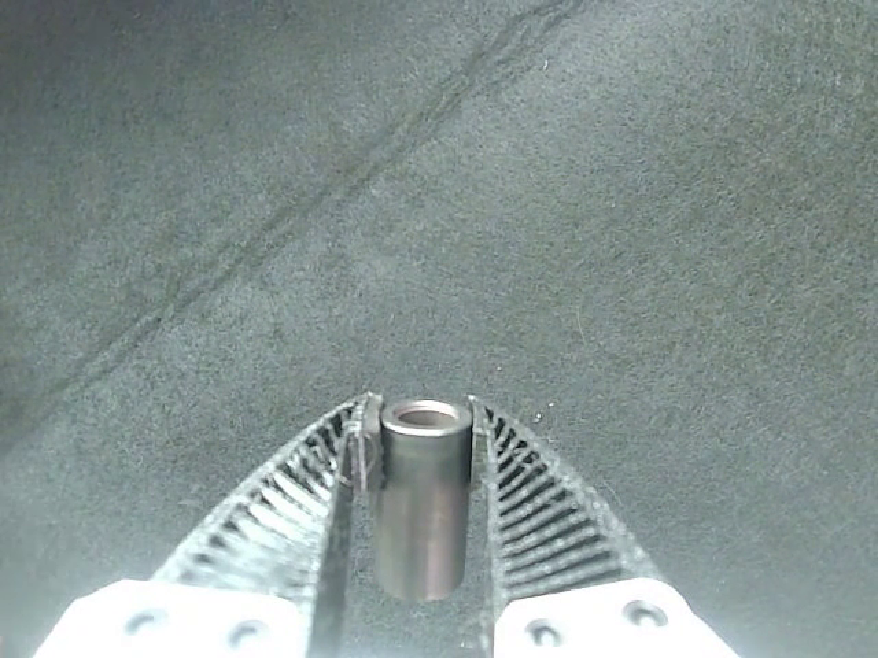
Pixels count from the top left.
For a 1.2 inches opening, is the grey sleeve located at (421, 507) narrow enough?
yes
